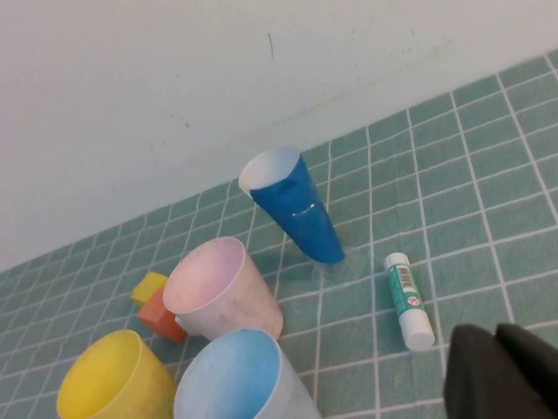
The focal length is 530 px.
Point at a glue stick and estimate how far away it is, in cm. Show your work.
Pixel: (417, 332)
Edges: (395, 305), (420, 298)
Span in pixels = sqrt((420 - 395)^2 + (305 - 298)^2) = 26 px
True span: about 1.9 cm
Depth = focal length * true span / span in pixels = 530 * 1.9 / 26 = 38.7 cm
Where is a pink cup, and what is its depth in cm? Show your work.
Pixel: (206, 275)
Edges: (185, 323), (262, 277)
Span in pixels = sqrt((262 - 185)^2 + (323 - 277)^2) = 90 px
True span: about 7.1 cm
Depth = focal length * true span / span in pixels = 530 * 7.1 / 90 = 41.8 cm
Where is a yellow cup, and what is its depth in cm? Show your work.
Pixel: (99, 392)
Edges: (67, 374), (168, 374)
Span in pixels = 168 - 67 = 101 px
True span: about 8.3 cm
Depth = focal length * true span / span in pixels = 530 * 8.3 / 101 = 43.6 cm
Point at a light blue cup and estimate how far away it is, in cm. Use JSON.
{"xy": [241, 377], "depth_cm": 36.8}
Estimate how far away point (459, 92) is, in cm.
58.7
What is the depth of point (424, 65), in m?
0.591
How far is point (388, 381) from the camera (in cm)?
37.0
